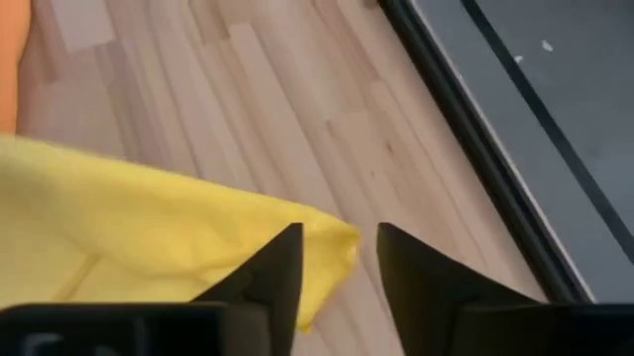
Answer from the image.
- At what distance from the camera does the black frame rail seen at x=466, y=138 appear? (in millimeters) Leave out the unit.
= 295
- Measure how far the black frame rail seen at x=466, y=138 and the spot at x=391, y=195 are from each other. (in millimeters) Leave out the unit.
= 90
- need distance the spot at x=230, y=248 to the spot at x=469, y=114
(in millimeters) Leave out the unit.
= 241
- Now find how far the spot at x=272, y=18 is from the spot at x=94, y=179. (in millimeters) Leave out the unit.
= 217
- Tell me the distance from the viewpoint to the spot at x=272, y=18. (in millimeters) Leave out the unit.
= 316
